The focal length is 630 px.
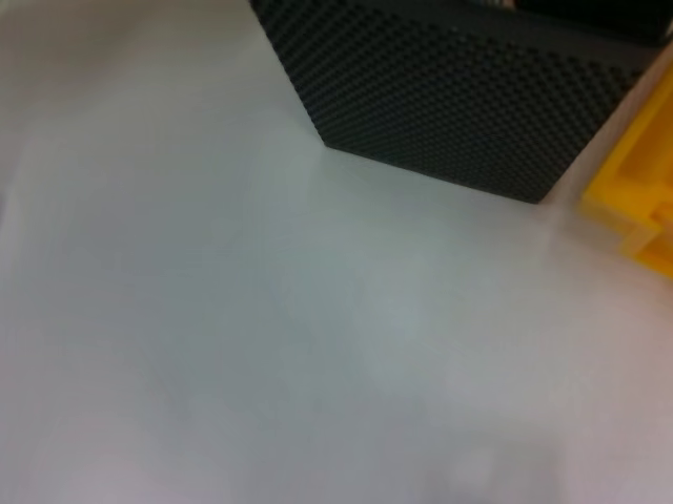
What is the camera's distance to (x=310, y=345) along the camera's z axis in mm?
196

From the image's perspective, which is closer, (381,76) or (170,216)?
(381,76)

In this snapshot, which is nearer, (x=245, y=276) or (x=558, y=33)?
(x=558, y=33)

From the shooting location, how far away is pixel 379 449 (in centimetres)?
18.8

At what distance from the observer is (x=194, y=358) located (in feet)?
0.656

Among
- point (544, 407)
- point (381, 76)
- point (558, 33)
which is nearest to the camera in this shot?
point (558, 33)

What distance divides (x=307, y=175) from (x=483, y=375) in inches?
3.23

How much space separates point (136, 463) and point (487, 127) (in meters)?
0.145

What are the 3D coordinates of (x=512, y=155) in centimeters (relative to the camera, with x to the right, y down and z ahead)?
(4.0, -2.3, 15.3)

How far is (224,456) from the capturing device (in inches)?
7.65

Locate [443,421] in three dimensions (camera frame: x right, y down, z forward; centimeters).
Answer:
(2.9, 4.9, 18.7)

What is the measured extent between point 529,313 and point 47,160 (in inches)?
6.48

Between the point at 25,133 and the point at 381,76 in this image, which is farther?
the point at 25,133

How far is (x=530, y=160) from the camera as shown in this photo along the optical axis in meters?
0.152

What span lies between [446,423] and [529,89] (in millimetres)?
107

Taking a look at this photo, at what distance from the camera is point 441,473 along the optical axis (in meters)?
0.185

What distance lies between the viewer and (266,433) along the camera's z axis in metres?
0.194

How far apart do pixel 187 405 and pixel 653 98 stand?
0.502 feet

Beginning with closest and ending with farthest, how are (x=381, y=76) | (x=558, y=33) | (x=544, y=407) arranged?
(x=558, y=33), (x=381, y=76), (x=544, y=407)

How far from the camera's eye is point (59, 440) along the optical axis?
202mm

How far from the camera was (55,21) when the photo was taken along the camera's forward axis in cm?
22.4

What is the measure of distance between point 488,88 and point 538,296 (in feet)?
0.286

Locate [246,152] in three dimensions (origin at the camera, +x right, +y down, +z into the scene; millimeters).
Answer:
(-32, -33, 208)
